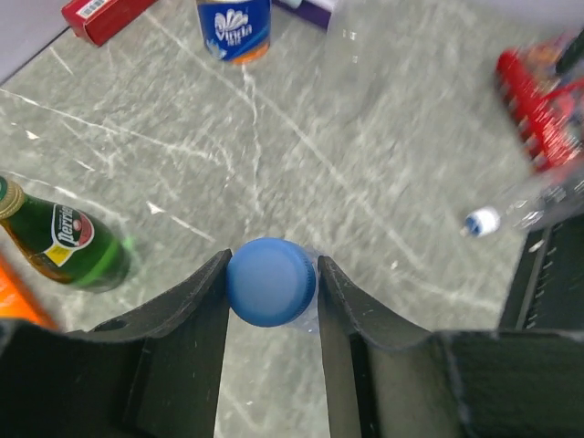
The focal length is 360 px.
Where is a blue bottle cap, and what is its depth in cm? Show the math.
Pixel: (270, 271)
Opposite edges: (271, 238), (271, 326)
Size in pixels = 326 - 238 = 88 px
True size ≈ 3.1 cm
Distance from the camera = focal length · true size / size in pixels = 360 · 3.1 / 88 = 12.7 cm
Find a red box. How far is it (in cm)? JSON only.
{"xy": [96, 20], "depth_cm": 49.3}
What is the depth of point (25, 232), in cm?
26.1
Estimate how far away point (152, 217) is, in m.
0.427
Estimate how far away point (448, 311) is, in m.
0.409
